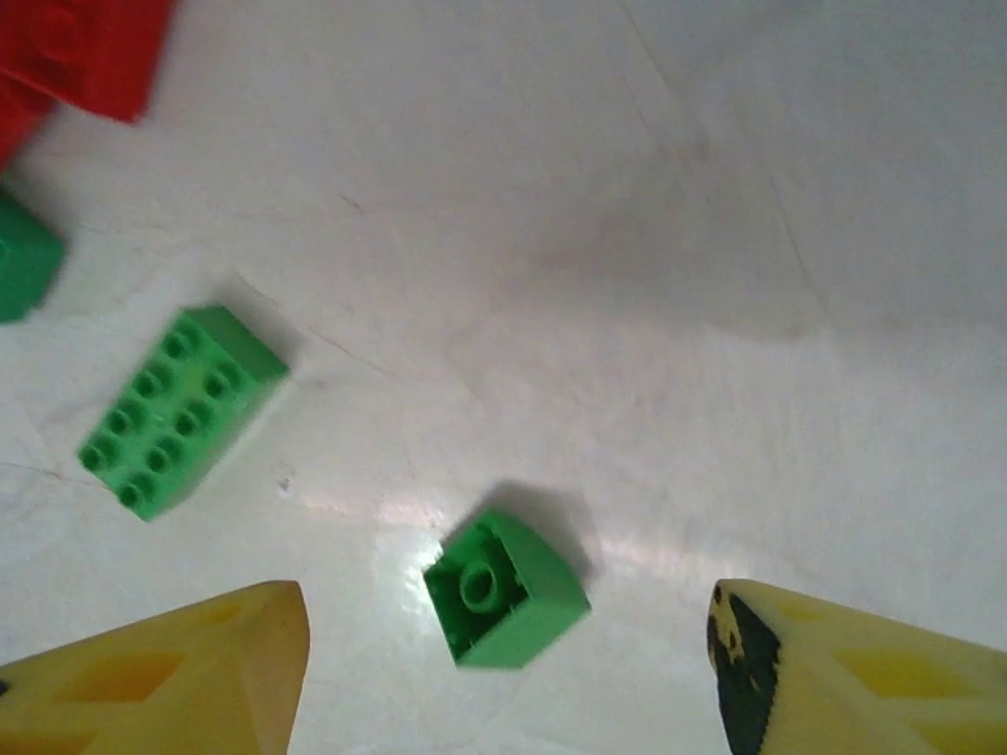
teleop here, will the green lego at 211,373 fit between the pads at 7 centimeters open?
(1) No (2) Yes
2
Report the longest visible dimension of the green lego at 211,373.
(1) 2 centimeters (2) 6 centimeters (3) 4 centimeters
2
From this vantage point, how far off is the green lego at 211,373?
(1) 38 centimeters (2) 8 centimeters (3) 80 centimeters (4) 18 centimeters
4
